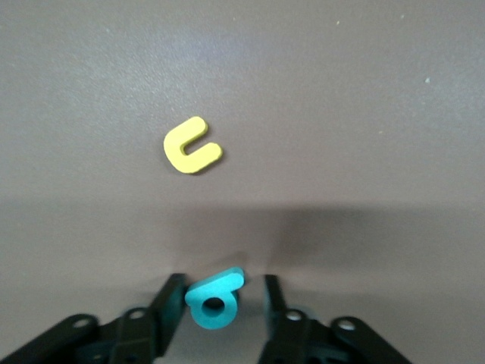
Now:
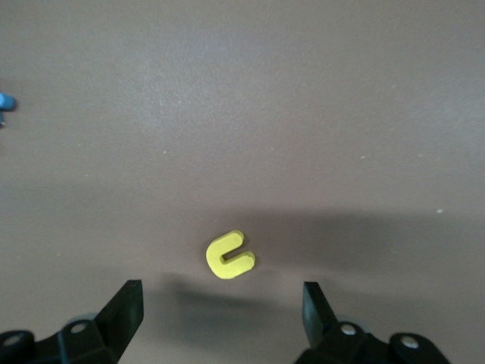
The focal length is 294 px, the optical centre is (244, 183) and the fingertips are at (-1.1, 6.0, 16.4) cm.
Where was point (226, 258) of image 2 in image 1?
[187, 150]
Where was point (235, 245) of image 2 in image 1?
[197, 131]
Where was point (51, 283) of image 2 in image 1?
out of view
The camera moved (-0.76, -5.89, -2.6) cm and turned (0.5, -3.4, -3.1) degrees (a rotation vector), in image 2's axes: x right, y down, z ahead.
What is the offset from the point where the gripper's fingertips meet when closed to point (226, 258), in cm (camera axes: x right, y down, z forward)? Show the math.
Match in image 1: (187, 150)
Lens distortion: small
Without the rotation = (187, 150) rotated by (-0.5, 3.4, 3.1) degrees = (207, 150)
Shift in y = 150 − 258 = -108 px
Pixels from centre = 150 − 183 = -33 px
Depth = (focal length × move down − pixels from centre × move ahead) ÷ shift = (294 × (-5.89) − (-33) × (-2.6)) ÷ (-108) = (-1731.66 − 85.8) ÷ (-108) = -1817.46 ÷ (-108) = 16.8 cm
Right of the camera = (x − centre x) × depth ÷ focal length = (226 − 244) × 16.8 ÷ 294 = -1.0 cm
Down from the camera = (y − centre y) × depth ÷ focal length = (258 − 183) × 16.8 ÷ 294 = 4.3 cm
From the fingertips = (right, down, depth) − fingertips = (-1.0, 4.3, 16.8) − (-1.1, 6.0, 16.4) = (0.1, -1.7, 0.4) cm
Would the fingertips close on that exact spot? maybe
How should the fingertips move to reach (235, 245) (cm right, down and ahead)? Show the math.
Match in image 1: (197, 131)
Lens distortion: small
Without the rotation = (197, 131) rotated by (-0.5, 3.4, 3.1) degrees = (218, 132)
Shift in y = 132 − 245 = -113 px
Pixels from centre = 132 − 183 = -51 px
Depth = (focal length × move down − pixels from centre × move ahead) ÷ shift = (294 × (-5.89) − (-51) × (-2.6)) ÷ (-113) = (-1731.66 − 132.6) ÷ (-113) = -1864.26 ÷ (-113) = 16.5 cm
Right of the camera = (x − centre x) × depth ÷ focal length = (235 − 244) × 16.5 ÷ 294 = -0.5 cm
Down from the camera = (y − centre y) × depth ÷ focal length = (245 − 183) × 16.5 ÷ 294 = 3.5 cm
From the fingertips = (right, down, depth) − fingertips = (-0.5, 3.5, 16.5) − (-1.1, 6.0, 16.4) = (0.6, -2.5, 0.1) cm
Would the fingertips close on that exact spot? no
